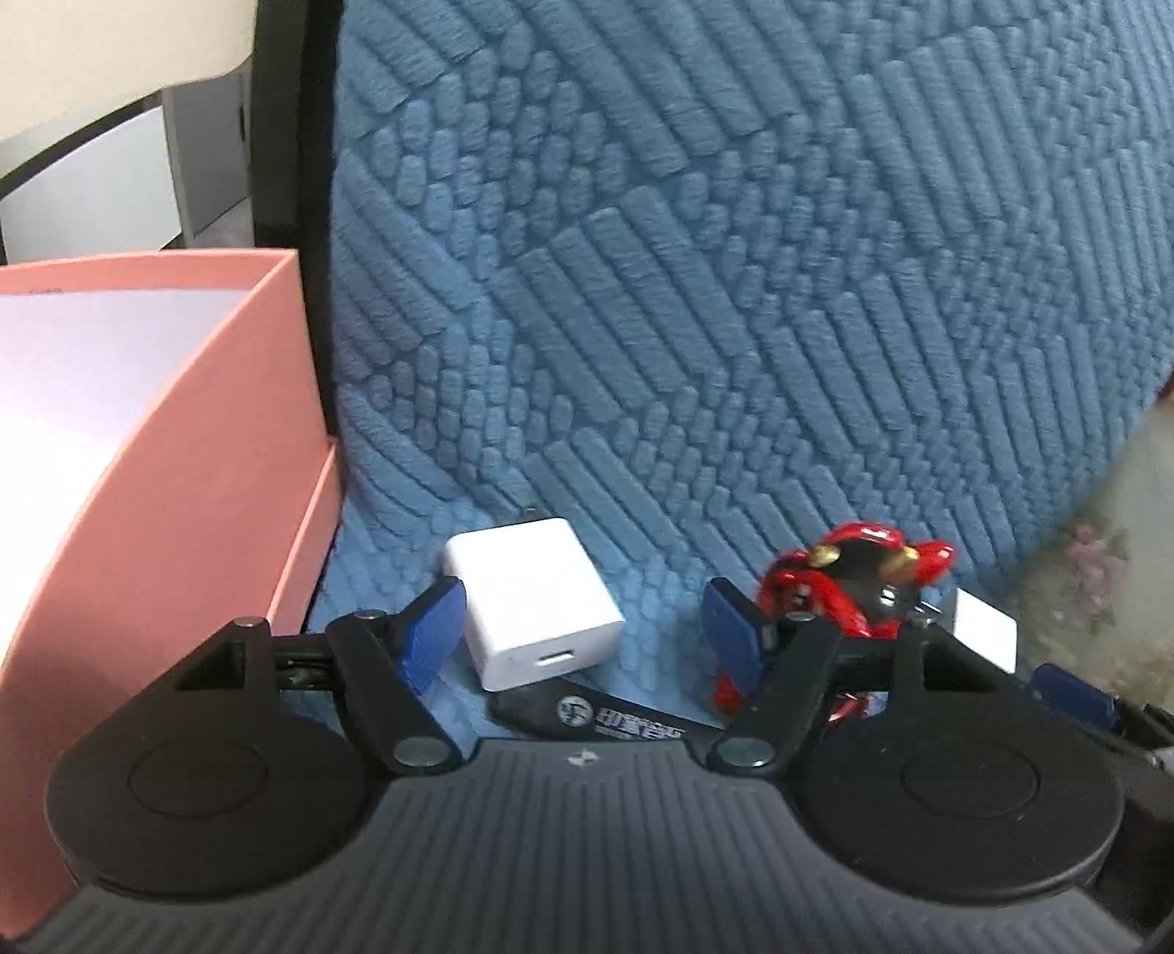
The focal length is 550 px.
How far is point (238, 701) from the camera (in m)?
0.062
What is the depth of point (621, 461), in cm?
20.0
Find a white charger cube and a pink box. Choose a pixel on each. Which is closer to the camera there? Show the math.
White charger cube: pixel (540, 617), depth ≈ 17.2 cm
Pink box: pixel (210, 521), depth ≈ 11.9 cm
Compare the depths: 11.9 < 17.2
Answer: pink box
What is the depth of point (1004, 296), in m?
0.143
